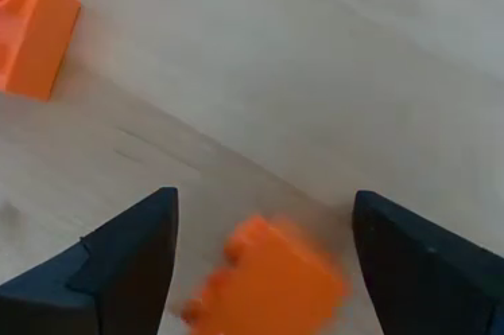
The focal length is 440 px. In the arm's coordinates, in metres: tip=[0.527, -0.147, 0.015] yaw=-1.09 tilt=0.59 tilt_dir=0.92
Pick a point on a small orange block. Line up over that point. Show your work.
Small orange block: pixel (256, 299)
Where the gripper would land: (273, 210)
Gap right in the image ≈ -0.002 m
Gap up in the image ≈ -0.021 m
Image right, in the arm's axes = (cos(yaw), sin(yaw)) = (cos(-1.09), sin(-1.09)) = (0.462, -0.887)
Image up, in the arm's axes = (-sin(yaw), cos(yaw)) = (0.887, 0.462)
Move = gap right * image right + gap up * image up = -0.002 * (0.462, -0.887) + (-0.021) * (0.887, 0.462) = (-0.020, -0.008) m
Goal = tip + move = (0.527, -0.147) + (-0.020, -0.008) = (0.507, -0.155) m
Length of the move = sqrt((-0.020)^2 + (-0.008)^2) = 0.022 m
Already lined up (within 0.02 m)? 0.022 >= 0.02, so no
